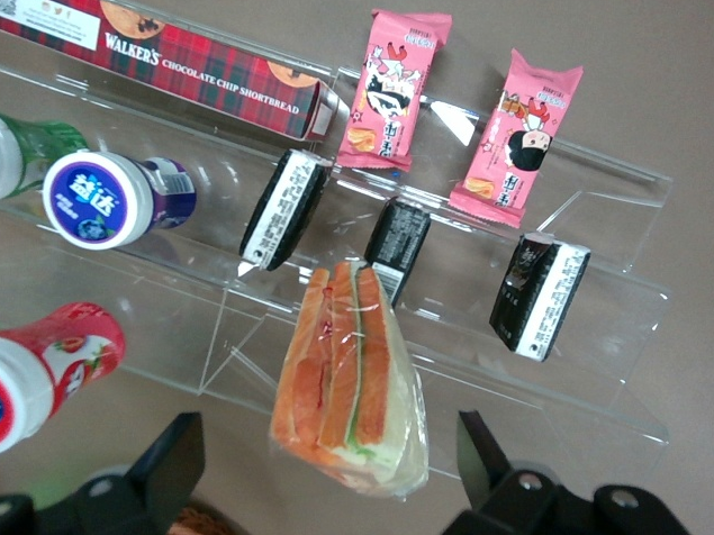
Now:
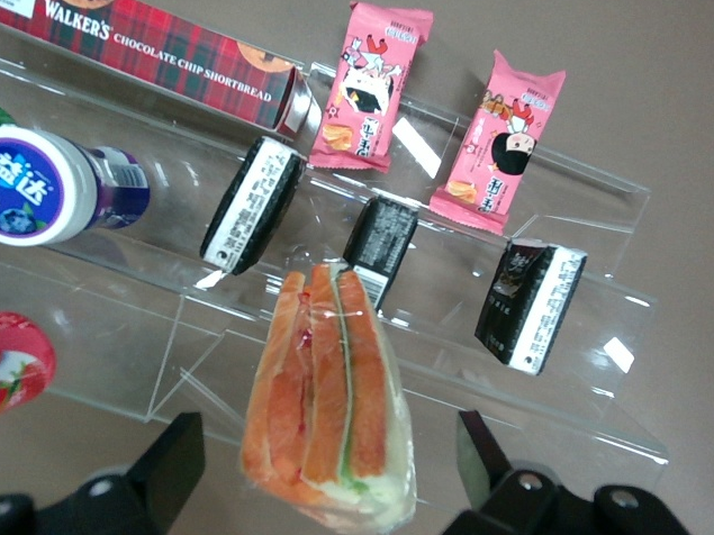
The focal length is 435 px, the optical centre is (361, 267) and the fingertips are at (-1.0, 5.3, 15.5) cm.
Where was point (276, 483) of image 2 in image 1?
[299, 447]
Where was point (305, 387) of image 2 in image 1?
[324, 371]
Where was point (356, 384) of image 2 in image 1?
[365, 370]
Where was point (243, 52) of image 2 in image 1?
[273, 70]
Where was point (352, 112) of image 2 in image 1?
[374, 116]
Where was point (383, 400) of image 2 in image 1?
[387, 383]
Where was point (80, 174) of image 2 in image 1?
[139, 189]
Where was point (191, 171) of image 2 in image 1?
[231, 170]
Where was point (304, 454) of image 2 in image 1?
[320, 425]
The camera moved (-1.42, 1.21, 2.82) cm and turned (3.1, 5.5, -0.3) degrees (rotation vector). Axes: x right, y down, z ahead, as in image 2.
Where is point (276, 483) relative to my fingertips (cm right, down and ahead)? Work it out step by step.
Same point in image 1: (299, 447)
Lens distortion: small
Corrected for the turn = (299, 447) rotated by (-3.1, -5.5, 0.3) degrees = (253, 479)
Disparity in x = 253 - 276 = -23 px
Pixels from centre = 253 - 361 = -108 px
Depth = (focal length × move right - pixels from centre × move ahead) / disparity = (435 × (-1.42) - (-108) × 2.82) / (-23) = (-617.7 - (-304.56)) / (-23) = -313.14 / (-23) = 13.6 cm
Right of the camera ≈ -2.7 cm
Down from the camera ≈ 6.9 cm
Offset = (right, down, depth) - fingertips = (-2.7, 6.9, 13.6) - (-1.0, 5.3, 15.5) = (-1.7, 1.6, -1.9) cm
Between the fingers? maybe
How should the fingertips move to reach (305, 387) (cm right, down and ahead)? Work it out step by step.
Same point in image 1: (324, 371)
Lens distortion: small
Corrected for the turn = (324, 371) rotated by (-3.1, -5.5, 0.3) degrees = (280, 397)
Disparity in x = 280 - 305 = -25 px
Pixels from centre = 280 - 361 = -81 px
Depth = (focal length × move right - pixels from centre × move ahead) / disparity = (435 × (-1.42) - (-81) × 2.82) / (-25) = (-617.7 - (-228.42)) / (-25) = -389.28 / (-25) = 15.6 cm
Right of the camera = (x - centre x) × depth / focal length = (305 - 361) × 15.6 / 435 = -2.0 cm
Down from the camera = (y - centre y) × depth / focal length = (387 - 267) × 15.6 / 435 = 4.3 cm
Offset = (right, down, depth) - fingertips = (-2.0, 4.3, 15.6) - (-1.0, 5.3, 15.5) = (-1.0, -1.0, 0.1) cm
Between the fingers? yes
